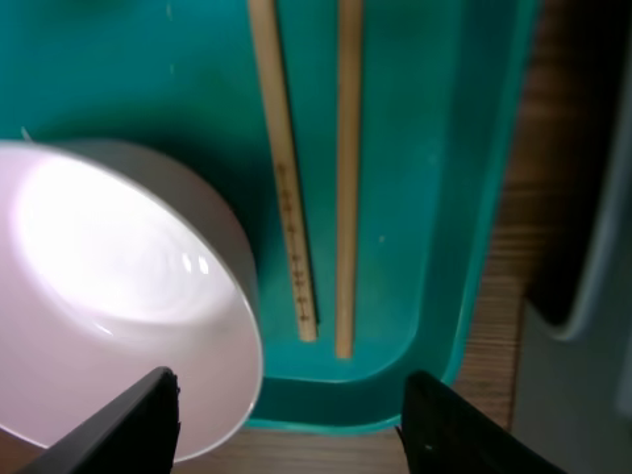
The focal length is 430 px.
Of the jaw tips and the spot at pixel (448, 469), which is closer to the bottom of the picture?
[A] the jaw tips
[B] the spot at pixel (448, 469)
[B] the spot at pixel (448, 469)
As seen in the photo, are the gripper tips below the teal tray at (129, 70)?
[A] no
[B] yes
[B] yes
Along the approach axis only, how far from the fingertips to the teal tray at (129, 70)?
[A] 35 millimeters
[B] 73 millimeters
[B] 73 millimeters
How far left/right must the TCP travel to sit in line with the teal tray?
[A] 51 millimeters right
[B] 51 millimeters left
[B] 51 millimeters left
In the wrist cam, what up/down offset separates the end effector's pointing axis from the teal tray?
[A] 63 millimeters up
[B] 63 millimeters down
[A] 63 millimeters up
